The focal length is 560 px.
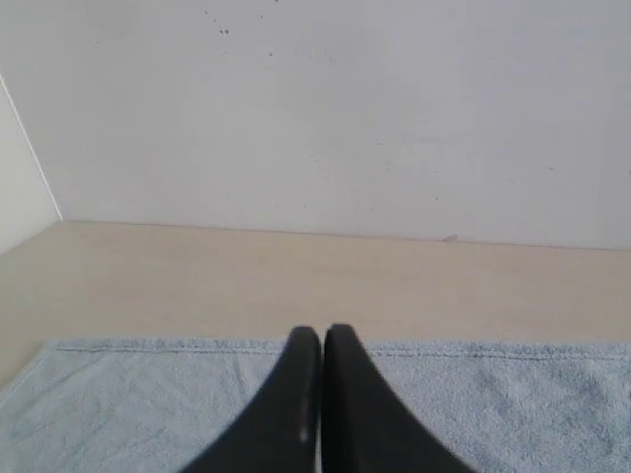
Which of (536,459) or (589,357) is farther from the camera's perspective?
(589,357)

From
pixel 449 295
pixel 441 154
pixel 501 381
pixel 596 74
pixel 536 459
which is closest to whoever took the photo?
pixel 536 459

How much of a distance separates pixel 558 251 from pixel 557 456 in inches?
12.72

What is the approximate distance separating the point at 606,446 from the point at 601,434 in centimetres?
1.2

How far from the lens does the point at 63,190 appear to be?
114.4 centimetres

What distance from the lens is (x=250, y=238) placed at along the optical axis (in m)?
0.93

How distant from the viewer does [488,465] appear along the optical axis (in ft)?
1.49

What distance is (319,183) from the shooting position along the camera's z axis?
0.84m

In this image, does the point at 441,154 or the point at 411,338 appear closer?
the point at 411,338

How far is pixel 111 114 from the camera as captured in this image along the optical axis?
0.97 m

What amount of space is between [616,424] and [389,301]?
28.2cm

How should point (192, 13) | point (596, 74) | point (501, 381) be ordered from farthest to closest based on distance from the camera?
1. point (192, 13)
2. point (596, 74)
3. point (501, 381)

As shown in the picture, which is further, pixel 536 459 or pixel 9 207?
pixel 9 207

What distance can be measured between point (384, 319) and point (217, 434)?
0.735 ft

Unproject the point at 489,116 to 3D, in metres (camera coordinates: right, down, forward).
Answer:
(0.210, -0.145, 0.677)

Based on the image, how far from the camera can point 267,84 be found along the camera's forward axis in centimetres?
79.8

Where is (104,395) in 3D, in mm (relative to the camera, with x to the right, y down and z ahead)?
(-231, 174, 638)

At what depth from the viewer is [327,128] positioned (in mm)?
789

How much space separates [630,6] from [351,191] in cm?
41.0

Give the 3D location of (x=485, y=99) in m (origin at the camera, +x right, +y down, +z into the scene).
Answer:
(0.203, -0.163, 0.667)

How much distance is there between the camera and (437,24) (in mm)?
648

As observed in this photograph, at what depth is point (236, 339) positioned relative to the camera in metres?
0.68

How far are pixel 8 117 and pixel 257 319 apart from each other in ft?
2.16
